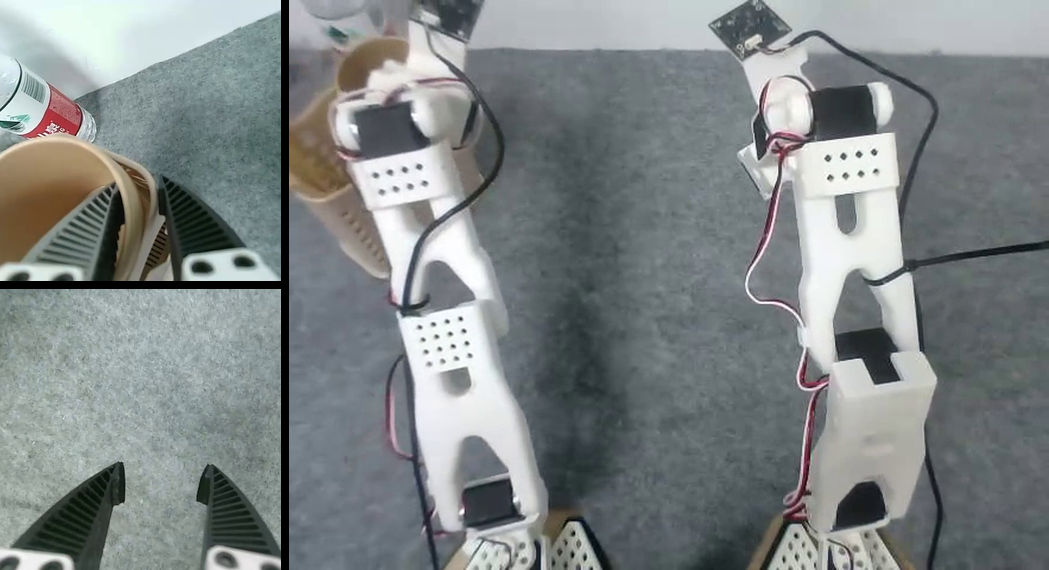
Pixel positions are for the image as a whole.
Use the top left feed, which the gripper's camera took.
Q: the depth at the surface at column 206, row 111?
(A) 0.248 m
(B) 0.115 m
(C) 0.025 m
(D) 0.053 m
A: (A)
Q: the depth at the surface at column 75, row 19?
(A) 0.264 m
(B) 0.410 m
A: (A)
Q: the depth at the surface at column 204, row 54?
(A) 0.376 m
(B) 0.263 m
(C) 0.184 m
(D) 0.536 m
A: (B)
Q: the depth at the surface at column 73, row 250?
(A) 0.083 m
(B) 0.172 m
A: (A)
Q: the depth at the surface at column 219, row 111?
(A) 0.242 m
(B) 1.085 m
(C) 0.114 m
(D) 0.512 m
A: (A)
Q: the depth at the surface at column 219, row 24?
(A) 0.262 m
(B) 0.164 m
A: (A)
